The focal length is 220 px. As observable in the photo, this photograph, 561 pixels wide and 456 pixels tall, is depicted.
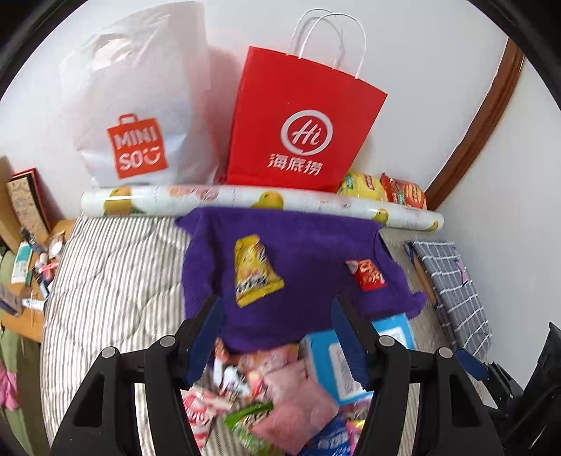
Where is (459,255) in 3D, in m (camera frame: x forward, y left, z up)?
(0.449, -0.520, -0.033)

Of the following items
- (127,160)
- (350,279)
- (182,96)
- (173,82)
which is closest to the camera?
(173,82)

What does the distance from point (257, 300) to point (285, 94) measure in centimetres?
28.9

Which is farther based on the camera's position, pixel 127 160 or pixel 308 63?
pixel 127 160

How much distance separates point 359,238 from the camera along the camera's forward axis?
394mm

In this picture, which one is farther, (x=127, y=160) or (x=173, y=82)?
(x=127, y=160)

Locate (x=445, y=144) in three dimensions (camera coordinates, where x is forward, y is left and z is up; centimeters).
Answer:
(46.7, -53.1, 31.2)

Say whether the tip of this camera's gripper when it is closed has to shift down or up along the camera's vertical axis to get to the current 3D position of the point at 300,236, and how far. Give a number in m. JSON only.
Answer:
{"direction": "up", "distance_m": 0.047}

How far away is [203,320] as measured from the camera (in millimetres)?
89

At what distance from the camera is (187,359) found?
0.216ft

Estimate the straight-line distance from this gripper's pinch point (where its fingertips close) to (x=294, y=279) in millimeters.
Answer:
184

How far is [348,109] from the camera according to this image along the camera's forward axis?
279 millimetres

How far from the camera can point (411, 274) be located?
399 mm

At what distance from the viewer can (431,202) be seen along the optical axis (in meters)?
0.630

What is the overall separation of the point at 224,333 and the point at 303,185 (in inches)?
11.72

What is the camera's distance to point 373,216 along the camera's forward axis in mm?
409

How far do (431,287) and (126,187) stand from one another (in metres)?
0.600

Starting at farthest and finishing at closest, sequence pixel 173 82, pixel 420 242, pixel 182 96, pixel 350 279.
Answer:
pixel 420 242 > pixel 350 279 > pixel 182 96 > pixel 173 82

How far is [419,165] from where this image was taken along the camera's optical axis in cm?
53.4

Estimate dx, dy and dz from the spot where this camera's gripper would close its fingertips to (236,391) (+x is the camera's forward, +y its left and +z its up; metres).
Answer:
(0.034, 0.038, -0.102)

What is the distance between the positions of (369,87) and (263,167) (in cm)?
23.1

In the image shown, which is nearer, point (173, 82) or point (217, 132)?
point (173, 82)

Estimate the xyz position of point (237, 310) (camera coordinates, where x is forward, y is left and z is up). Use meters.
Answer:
(0.259, 0.050, -0.084)

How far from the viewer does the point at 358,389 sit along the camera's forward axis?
17.7 centimetres

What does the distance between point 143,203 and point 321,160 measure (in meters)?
0.305

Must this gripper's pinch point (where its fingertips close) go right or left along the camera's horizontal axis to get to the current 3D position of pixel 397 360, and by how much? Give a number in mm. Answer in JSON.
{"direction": "right", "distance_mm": 43}
